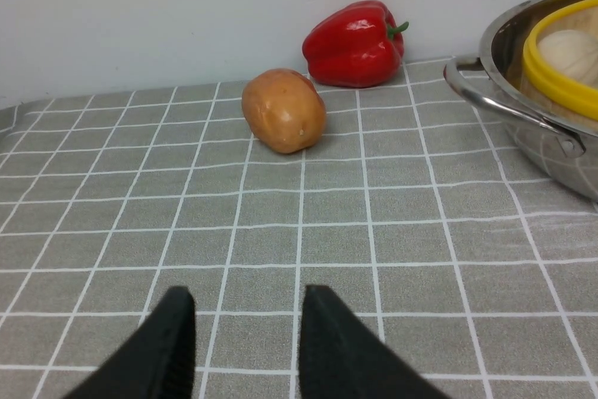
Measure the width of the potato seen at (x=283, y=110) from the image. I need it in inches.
Looks like 2.4 inches.
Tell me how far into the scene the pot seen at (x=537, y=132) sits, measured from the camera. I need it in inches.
The camera is 12.9 inches from the pot seen at (x=537, y=132).
